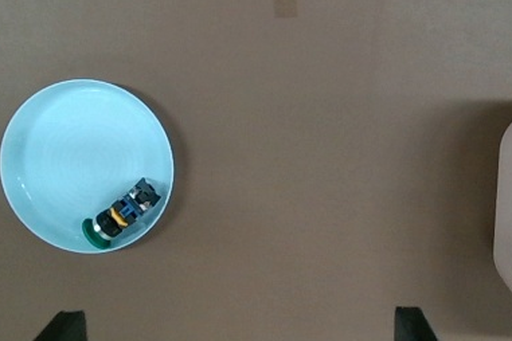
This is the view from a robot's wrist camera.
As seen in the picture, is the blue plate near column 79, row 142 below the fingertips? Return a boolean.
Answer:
False.
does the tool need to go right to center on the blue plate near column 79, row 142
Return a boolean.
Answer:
False
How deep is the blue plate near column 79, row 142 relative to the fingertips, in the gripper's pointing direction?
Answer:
Approximately 40cm.
